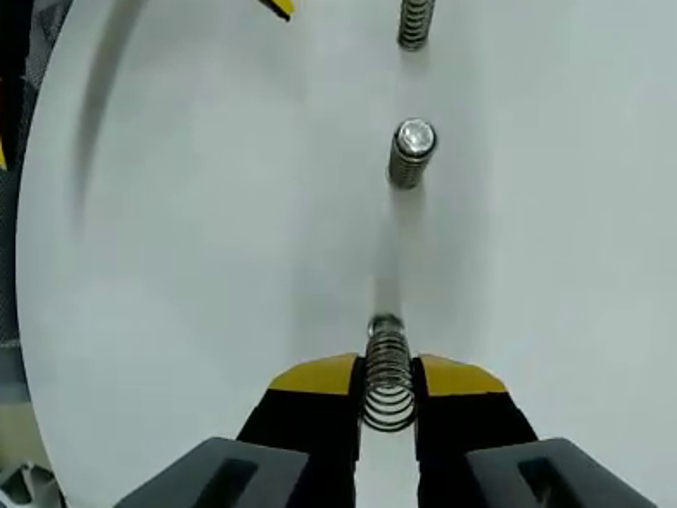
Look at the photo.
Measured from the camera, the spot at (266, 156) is 0.175 meters away.
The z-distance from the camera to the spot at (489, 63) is 0.163 meters.
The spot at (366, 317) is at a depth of 0.170 meters.
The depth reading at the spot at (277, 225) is 0.174 meters.
